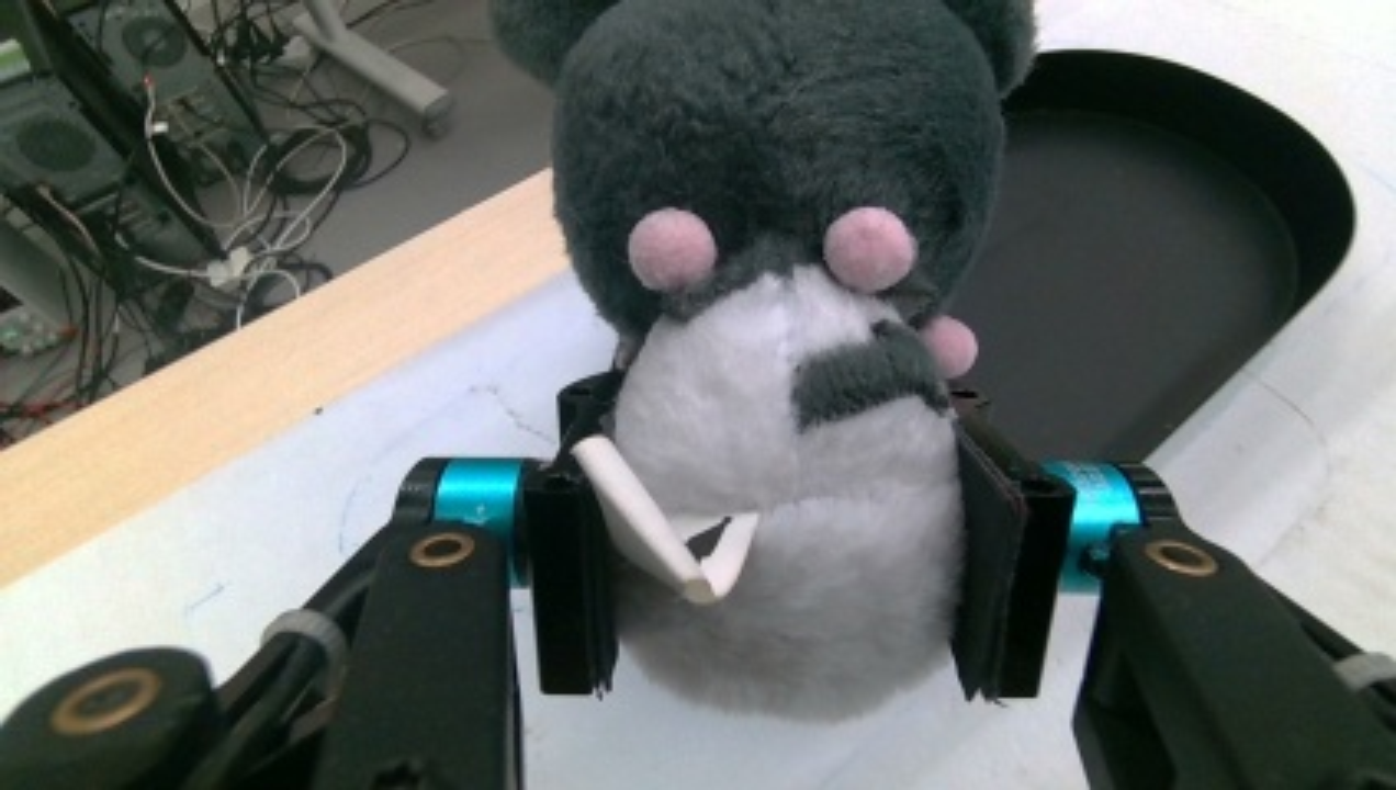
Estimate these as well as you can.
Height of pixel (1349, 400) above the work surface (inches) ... 0
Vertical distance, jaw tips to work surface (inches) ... 5
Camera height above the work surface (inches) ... 9
